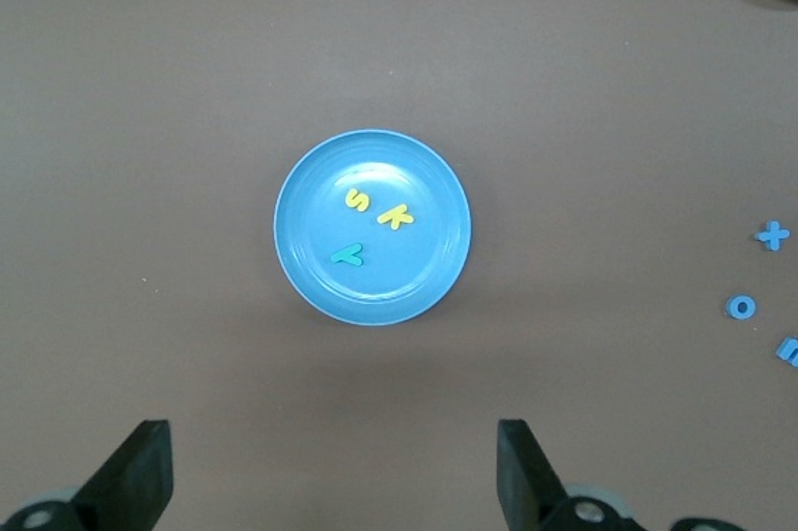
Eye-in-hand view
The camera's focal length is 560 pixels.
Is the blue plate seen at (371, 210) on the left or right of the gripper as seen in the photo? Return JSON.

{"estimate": "right"}

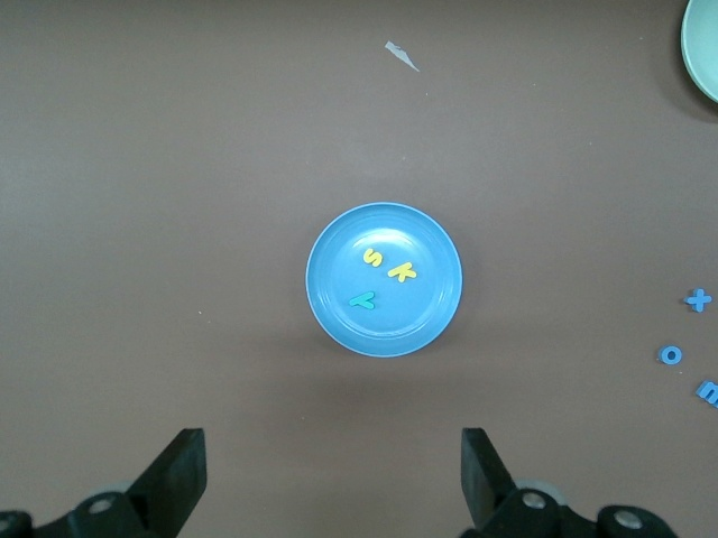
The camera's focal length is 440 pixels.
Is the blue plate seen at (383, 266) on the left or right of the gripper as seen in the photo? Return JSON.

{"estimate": "right"}

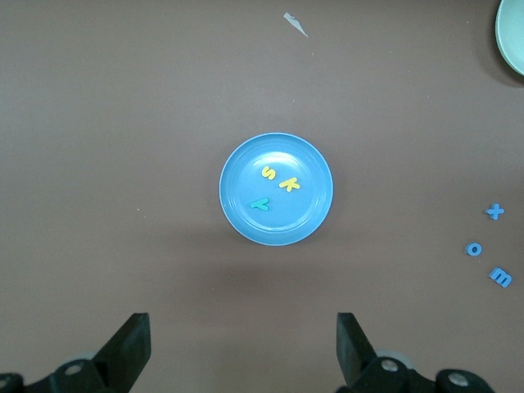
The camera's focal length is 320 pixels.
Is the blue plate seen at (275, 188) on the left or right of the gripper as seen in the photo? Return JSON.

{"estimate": "right"}

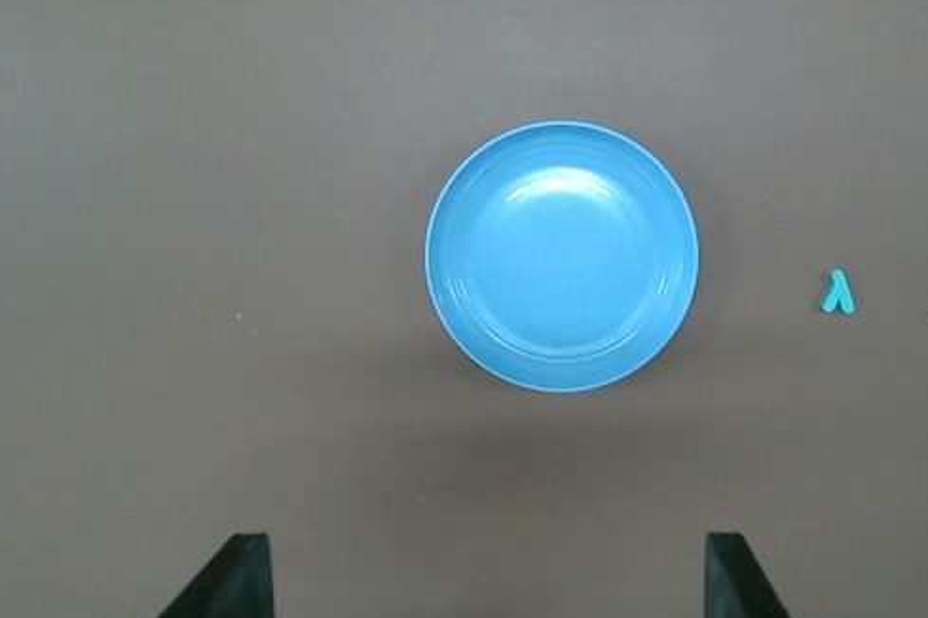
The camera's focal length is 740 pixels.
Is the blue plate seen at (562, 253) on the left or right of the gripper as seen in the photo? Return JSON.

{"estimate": "right"}

